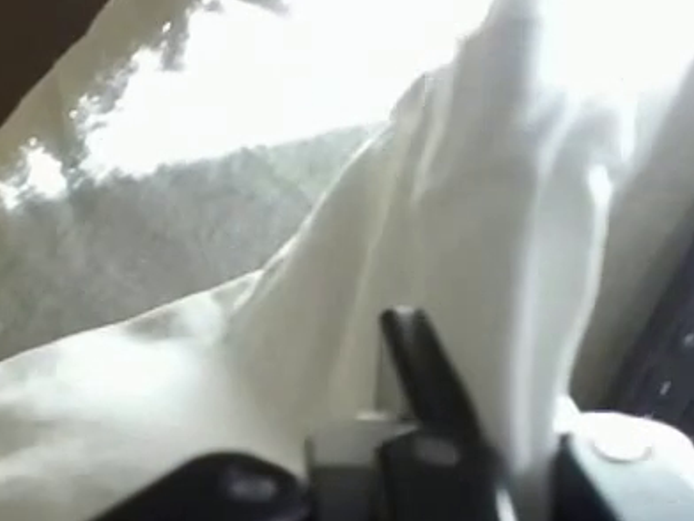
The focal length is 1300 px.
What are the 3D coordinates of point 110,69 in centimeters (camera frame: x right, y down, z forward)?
(-7.0, -5.6, 37.9)

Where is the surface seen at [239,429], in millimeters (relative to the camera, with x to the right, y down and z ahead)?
(-14, 22, 168)

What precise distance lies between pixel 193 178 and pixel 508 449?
22.9cm

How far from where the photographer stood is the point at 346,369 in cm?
16.7

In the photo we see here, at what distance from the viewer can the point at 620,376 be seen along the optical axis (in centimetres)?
34.4

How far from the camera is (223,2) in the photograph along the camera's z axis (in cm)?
36.9

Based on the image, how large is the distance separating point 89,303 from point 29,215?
0.106ft

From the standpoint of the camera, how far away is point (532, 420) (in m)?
0.141

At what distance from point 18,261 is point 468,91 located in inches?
8.84

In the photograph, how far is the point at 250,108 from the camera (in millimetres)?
356

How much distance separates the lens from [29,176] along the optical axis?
37.5 cm

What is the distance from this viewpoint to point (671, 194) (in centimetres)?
35.0

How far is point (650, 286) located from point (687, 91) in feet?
0.173

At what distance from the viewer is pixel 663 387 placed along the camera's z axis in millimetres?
335

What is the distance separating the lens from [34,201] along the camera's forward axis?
37.0cm

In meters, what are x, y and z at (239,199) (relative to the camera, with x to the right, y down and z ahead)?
(-0.030, -0.017, 0.352)
